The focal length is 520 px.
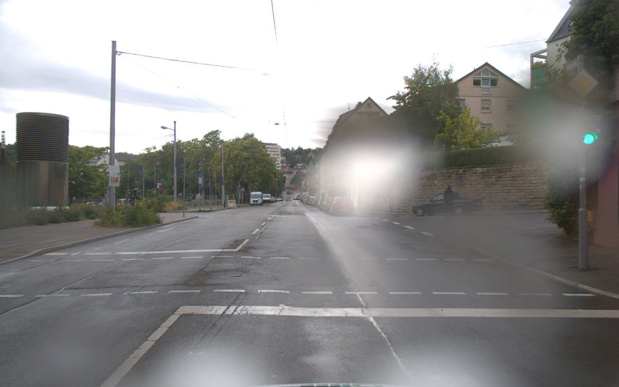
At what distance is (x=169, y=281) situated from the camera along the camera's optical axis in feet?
30.4

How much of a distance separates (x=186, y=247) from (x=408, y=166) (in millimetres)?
27097

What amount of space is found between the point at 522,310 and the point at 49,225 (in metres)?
22.6

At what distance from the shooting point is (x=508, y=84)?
6526 centimetres

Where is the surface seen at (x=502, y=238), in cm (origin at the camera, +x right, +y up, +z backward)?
(585, -144, -1618)

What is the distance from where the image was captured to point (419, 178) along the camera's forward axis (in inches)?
1416

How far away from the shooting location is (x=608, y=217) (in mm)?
13105

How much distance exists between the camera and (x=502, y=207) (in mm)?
34387

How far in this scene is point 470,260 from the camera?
12.6 metres

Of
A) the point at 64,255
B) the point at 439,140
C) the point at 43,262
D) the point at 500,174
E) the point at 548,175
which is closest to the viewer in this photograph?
the point at 43,262

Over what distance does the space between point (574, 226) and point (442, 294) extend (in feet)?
26.1

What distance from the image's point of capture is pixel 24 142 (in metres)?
27.7

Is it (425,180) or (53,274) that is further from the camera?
(425,180)

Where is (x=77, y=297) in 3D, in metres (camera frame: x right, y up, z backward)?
(-3.72, -1.60, -8.18)

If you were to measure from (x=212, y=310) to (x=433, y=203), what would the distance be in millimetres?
26650

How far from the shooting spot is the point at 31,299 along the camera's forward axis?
315 inches

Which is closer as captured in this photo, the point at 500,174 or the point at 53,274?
the point at 53,274

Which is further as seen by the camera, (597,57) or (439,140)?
(439,140)

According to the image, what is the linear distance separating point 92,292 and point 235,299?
267cm

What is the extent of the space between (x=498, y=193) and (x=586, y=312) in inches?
1137

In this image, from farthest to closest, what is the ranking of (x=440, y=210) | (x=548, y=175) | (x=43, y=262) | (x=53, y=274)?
(x=440, y=210)
(x=548, y=175)
(x=43, y=262)
(x=53, y=274)

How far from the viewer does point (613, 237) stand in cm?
1291

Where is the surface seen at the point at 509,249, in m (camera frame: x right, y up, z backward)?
(5.26, -1.52, -14.04)
